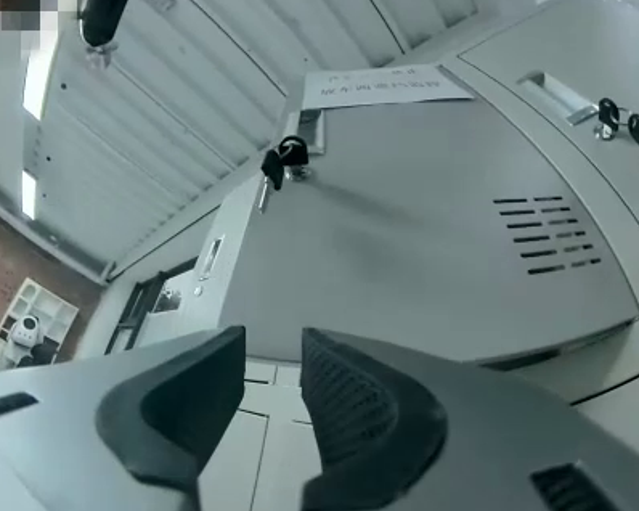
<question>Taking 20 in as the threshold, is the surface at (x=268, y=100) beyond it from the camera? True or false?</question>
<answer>true</answer>
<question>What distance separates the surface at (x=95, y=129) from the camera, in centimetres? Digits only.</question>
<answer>134.4</answer>
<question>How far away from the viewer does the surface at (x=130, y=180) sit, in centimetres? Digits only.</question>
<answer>187.4</answer>
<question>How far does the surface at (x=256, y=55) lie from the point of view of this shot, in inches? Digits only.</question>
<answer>43.0</answer>
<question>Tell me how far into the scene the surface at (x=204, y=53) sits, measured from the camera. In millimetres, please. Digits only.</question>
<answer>1037</answer>
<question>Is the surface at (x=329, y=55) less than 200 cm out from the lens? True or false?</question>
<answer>true</answer>
